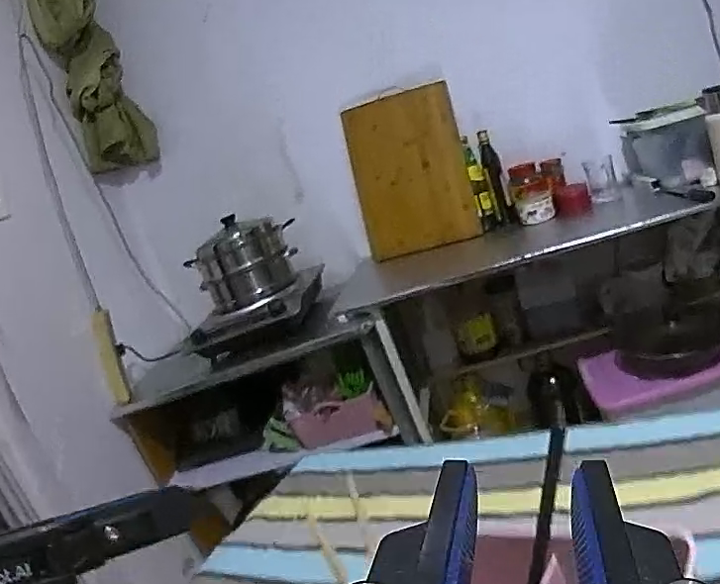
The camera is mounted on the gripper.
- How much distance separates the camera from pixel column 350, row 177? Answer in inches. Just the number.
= 68.0
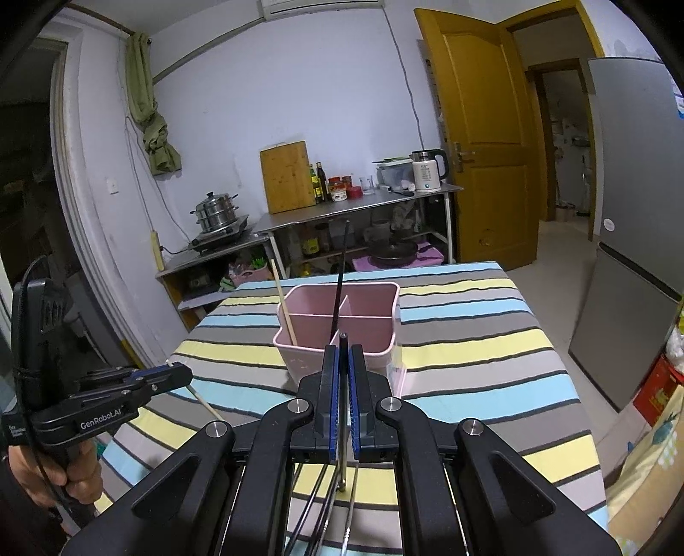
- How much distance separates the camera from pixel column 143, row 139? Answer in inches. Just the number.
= 45.7
